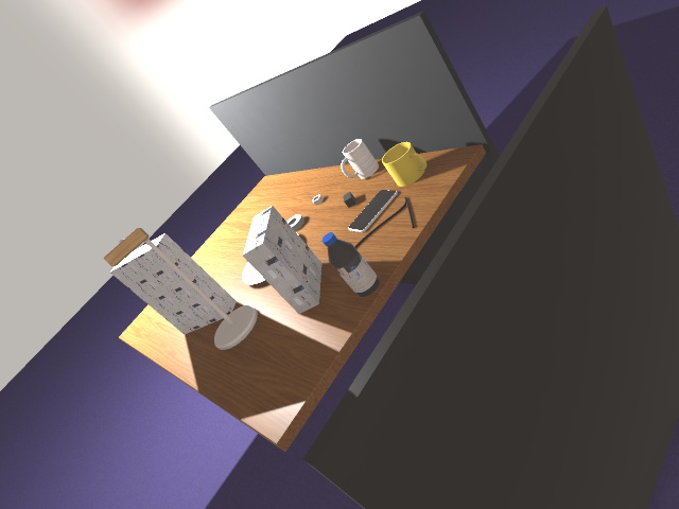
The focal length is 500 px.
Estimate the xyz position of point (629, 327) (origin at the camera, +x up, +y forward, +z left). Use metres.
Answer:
(-0.148, 1.009, -0.590)

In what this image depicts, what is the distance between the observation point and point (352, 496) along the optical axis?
1.853 ft

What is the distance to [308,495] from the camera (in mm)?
1696

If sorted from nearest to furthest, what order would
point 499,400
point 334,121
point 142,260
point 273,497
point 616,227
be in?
point 499,400 → point 616,227 → point 142,260 → point 334,121 → point 273,497

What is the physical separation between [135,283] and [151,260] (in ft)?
0.393

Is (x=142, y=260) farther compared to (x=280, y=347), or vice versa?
(x=142, y=260)

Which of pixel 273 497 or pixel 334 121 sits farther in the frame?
pixel 273 497

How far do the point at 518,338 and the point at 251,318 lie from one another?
749mm

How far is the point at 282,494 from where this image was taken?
176.4cm

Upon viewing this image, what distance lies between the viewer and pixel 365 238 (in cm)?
129.0

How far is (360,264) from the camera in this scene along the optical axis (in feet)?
3.539

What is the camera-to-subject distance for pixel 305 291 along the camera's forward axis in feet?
3.869

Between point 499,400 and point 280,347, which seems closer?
point 499,400

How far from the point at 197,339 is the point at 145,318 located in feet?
1.511

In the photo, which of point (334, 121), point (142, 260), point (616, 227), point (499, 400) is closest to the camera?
point (499, 400)

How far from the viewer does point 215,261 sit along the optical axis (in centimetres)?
179.7

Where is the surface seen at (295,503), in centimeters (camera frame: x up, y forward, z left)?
(-85.4, 170.5, 15.1)

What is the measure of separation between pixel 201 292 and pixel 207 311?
0.149 metres

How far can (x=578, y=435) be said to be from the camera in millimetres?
897

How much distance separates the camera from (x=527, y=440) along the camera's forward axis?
0.790m

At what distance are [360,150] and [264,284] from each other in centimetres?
49.5

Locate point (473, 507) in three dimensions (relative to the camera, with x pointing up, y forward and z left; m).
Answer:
(-0.362, 0.710, -0.192)

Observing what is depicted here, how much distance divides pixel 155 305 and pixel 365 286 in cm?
69.4
